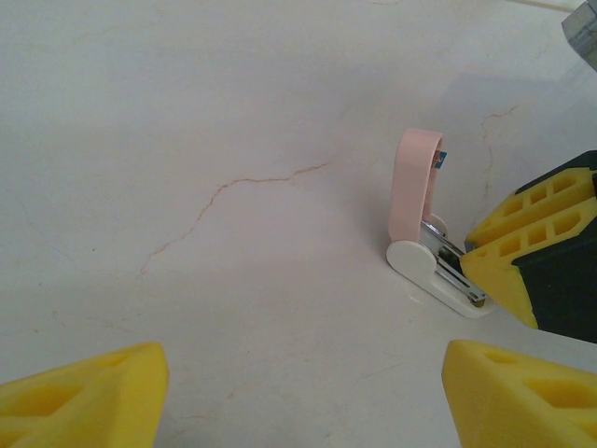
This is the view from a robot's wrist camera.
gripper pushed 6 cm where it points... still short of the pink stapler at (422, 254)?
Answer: yes
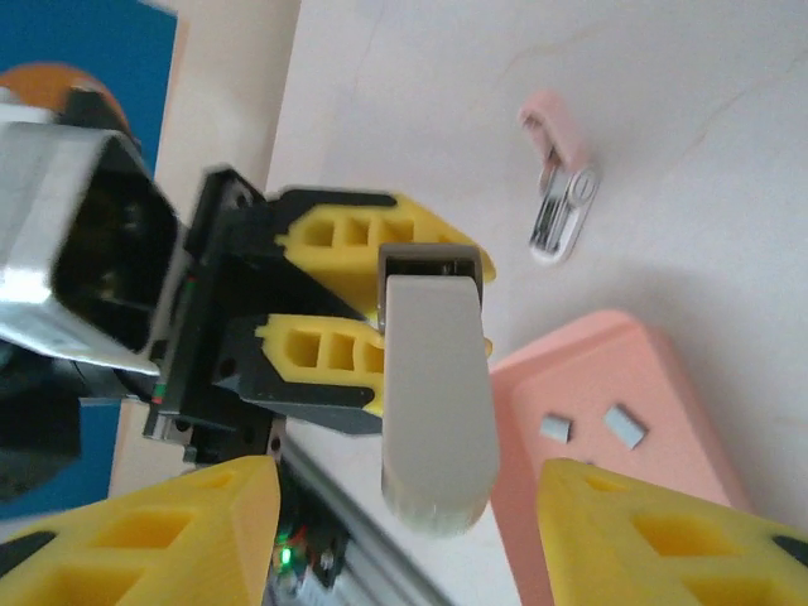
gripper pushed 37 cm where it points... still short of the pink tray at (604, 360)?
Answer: no
